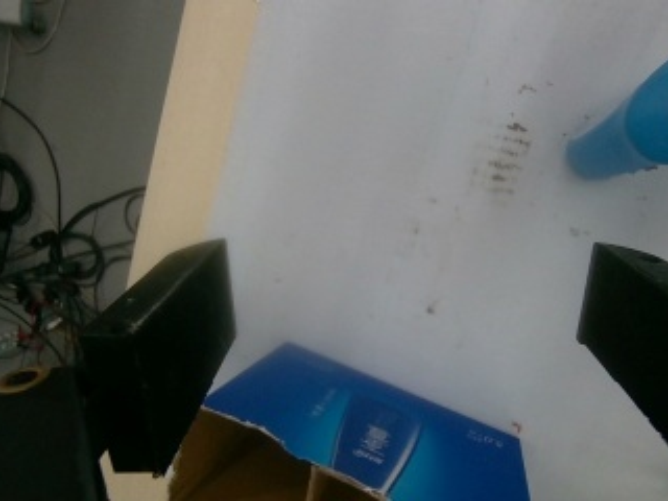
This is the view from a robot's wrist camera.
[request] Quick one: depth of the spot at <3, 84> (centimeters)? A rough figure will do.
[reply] 136 cm
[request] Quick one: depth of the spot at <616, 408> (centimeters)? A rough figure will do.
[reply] 38 cm
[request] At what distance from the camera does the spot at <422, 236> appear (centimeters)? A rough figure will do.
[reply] 42 cm
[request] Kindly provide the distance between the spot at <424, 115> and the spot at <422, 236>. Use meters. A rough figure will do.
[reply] 0.11 m
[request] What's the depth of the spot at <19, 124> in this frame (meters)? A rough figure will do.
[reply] 1.36 m
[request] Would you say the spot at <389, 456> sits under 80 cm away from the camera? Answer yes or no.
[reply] Yes
